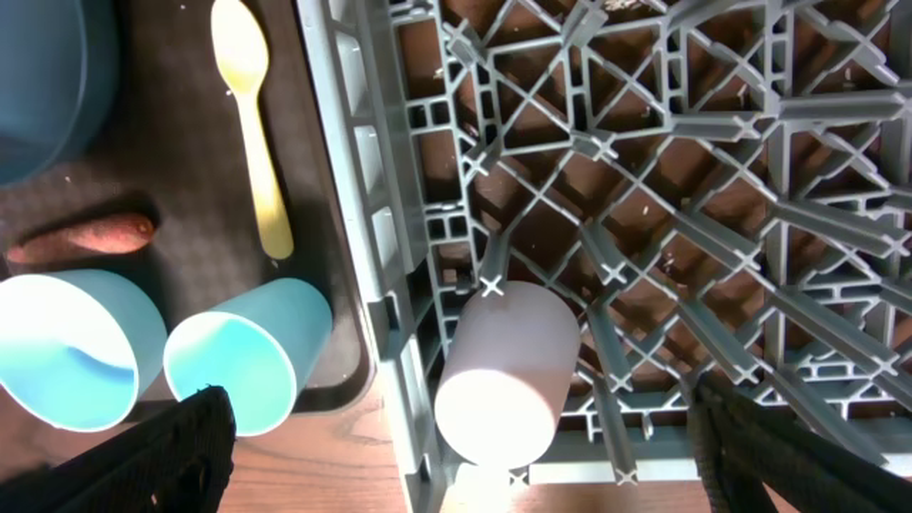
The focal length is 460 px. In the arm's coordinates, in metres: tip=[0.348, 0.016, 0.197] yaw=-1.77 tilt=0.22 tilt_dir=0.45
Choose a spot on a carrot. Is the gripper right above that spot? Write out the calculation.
Carrot: at (118, 234)
Going straight down, the gripper lands at: (489, 261)
Offset right in the image ≈ -0.247 m
Offset up in the image ≈ -0.007 m (as if seen from straight overhead; perspective puts the point's pixel above the landing spot)
Image right, in the arm's axes = (cos(yaw), sin(yaw)) = (cos(-1.77), sin(-1.77)) = (-0.198, -0.980)
Image up, in the arm's axes = (-sin(yaw), cos(yaw)) = (0.980, -0.198)
Move = offset right × image right + offset up × image up = -0.247 × (-0.198, -0.980) + (-0.007) × (0.980, -0.198) = (0.042, 0.243) m
New position = tip + move = (0.348, 0.016) + (0.042, 0.243) = (0.390, 0.259) m
Length of the move = √(0.042² + 0.243²) = 0.247 m
Lined up (within 0.02 m)? 0.247 ≥ 0.02, so no
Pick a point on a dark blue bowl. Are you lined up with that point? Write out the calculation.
Dark blue bowl: at (59, 33)
Going straight down, the gripper lands at: (489, 261)
Offset right in the image ≈ -0.285 m
Offset up in the image ≈ 0.120 m
Image right, in the arm's axes = (cos(yaw), sin(yaw)) = (cos(-1.77), sin(-1.77)) = (-0.198, -0.980)
Image up, in the arm's axes = (-sin(yaw), cos(yaw)) = (0.980, -0.198)
Move = offset right × image right + offset up × image up = -0.285 × (-0.198, -0.980) + 0.120 × (0.980, -0.198) = (0.174, 0.256) m
New position = tip + move = (0.348, 0.016) + (0.174, 0.256) = (0.522, 0.272) m
Length of the move = √(0.174² + 0.256²) = 0.310 m
Lined up (within 0.02 m)? 0.310 ≥ 0.02, so no
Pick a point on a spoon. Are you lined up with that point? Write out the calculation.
Spoon: at (238, 42)
Going straight down, the gripper lands at: (489, 261)
Offset right in the image ≈ -0.156 m
Offset up in the image ≈ 0.111 m
Image right, in the arm's axes = (cos(yaw), sin(yaw)) = (cos(-1.77), sin(-1.77)) = (-0.198, -0.980)
Image up, in the arm's axes = (-sin(yaw), cos(yaw)) = (0.980, -0.198)
Move = offset right × image right + offset up × image up = -0.156 × (-0.198, -0.980) + 0.111 × (0.980, -0.198) = (0.140, 0.131) m
New position = tip + move = (0.348, 0.016) + (0.140, 0.131) = (0.488, 0.147) m
Length of the move = √(0.140² + 0.131²) = 0.192 m
Lined up (within 0.02 m)? 0.192 ≥ 0.02, so no
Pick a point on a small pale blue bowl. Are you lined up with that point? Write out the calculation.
Small pale blue bowl: at (83, 335)
Going straight down, the gripper lands at: (489, 261)
Offset right in the image ≈ -0.320 m
Offset up in the image ≈ -0.096 m
Image right, in the arm's axes = (cos(yaw), sin(yaw)) = (cos(-1.77), sin(-1.77)) = (-0.198, -0.980)
Image up, in the arm's axes = (-sin(yaw), cos(yaw)) = (0.980, -0.198)
Move = offset right × image right + offset up × image up = -0.320 × (-0.198, -0.980) + (-0.096) × (0.980, -0.198) = (-0.031, 0.333) m
New position = tip + move = (0.348, 0.016) + (-0.031, 0.333) = (0.317, 0.349) m
Length of the move = √((-0.031)² + 0.333²) = 0.334 m
Lined up (within 0.02 m)? 0.334 ≥ 0.02, so no
